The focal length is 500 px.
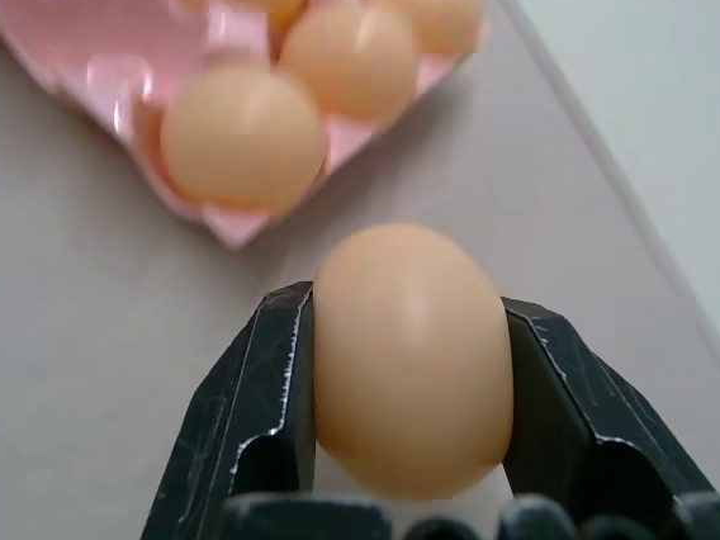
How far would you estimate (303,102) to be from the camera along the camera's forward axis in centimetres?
13.3

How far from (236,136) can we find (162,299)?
0.155ft

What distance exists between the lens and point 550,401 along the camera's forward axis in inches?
2.67

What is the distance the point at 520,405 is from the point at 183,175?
0.090m

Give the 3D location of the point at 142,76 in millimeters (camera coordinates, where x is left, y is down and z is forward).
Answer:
(58, -52, 134)

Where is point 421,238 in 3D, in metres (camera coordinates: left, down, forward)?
(-0.011, -0.006, 0.091)

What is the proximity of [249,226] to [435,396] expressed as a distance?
0.231 feet

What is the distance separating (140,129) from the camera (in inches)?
4.97

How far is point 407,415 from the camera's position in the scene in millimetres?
73

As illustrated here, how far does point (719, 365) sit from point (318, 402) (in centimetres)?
19.3

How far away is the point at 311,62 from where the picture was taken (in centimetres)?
14.0

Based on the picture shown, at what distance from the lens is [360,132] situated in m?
0.148

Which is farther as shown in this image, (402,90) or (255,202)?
(402,90)

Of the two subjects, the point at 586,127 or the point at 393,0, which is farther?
the point at 586,127

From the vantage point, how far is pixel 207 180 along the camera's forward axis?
0.117 metres

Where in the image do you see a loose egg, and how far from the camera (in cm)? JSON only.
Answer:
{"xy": [410, 353], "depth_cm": 7.5}

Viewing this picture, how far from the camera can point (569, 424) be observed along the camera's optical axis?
0.208 feet

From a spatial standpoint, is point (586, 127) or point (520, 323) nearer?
point (520, 323)
